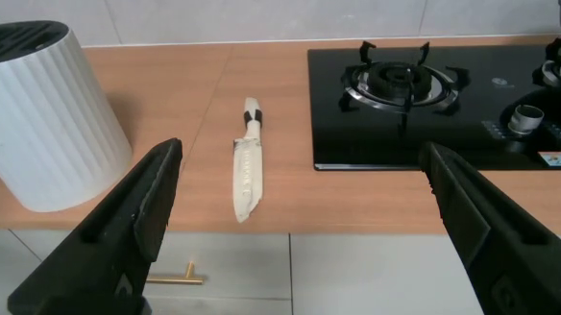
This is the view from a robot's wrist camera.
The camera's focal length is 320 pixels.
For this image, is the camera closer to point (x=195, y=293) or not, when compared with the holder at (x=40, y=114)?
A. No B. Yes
A
